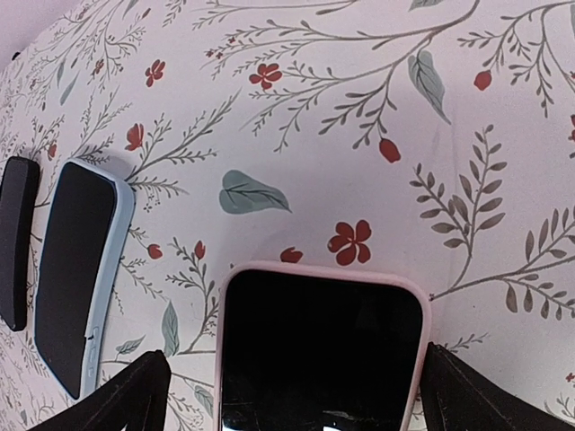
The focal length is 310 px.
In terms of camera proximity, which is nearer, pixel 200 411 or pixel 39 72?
pixel 200 411

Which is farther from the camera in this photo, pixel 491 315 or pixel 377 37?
pixel 377 37

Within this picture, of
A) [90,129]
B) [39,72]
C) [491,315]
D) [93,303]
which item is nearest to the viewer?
[491,315]

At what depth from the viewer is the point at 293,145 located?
0.119 m

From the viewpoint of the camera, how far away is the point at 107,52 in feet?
0.572

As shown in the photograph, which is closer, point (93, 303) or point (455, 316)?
point (455, 316)

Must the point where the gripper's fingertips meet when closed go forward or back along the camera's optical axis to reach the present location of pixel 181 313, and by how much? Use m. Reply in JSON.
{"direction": "forward", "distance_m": 0.037}

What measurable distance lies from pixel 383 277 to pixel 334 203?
0.032 m

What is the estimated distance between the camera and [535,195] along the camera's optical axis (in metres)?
0.087

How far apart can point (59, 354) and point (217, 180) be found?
160mm

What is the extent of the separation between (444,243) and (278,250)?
0.061 meters

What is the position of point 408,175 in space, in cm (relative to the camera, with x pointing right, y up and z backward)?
(4.3, 1.4, -10.4)

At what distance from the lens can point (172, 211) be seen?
0.137 m

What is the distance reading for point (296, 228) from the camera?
0.116 m

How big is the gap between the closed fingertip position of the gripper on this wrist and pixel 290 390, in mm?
17

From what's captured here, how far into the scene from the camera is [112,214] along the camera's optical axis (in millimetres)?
135

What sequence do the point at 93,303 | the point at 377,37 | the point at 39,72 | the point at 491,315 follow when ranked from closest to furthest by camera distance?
the point at 491,315 → the point at 377,37 → the point at 93,303 → the point at 39,72

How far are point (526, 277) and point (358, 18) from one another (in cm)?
12.5

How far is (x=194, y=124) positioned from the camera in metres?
0.137

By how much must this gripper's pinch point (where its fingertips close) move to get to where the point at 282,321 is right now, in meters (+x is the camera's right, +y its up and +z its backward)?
(-0.004, 0.013, -0.013)

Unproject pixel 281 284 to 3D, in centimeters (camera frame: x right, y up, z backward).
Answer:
(-0.3, -2.5, -10.8)

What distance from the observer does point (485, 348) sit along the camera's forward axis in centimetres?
8.8

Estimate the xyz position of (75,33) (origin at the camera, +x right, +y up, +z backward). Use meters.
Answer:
(-0.200, 0.168, -0.203)

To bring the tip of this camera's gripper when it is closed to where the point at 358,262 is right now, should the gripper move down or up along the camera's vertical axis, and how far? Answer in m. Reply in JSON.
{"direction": "up", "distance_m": 0.035}

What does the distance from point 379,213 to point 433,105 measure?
4.7cm

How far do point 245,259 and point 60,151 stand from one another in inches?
6.90

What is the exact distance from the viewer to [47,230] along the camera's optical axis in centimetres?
15.9
